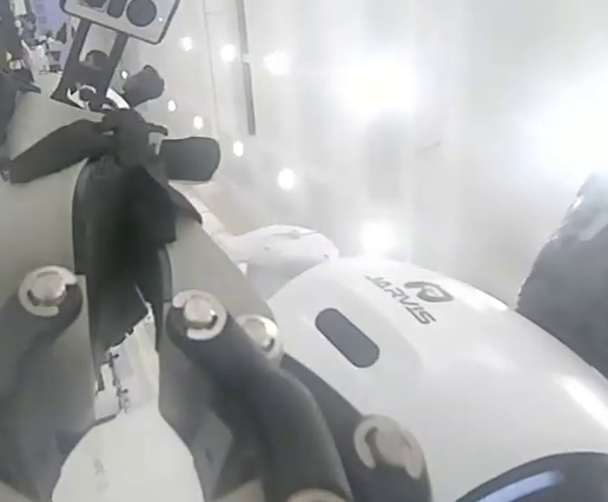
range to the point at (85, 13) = 0.26 m
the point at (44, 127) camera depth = 0.23 m
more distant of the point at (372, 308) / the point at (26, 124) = The point at (372, 308)
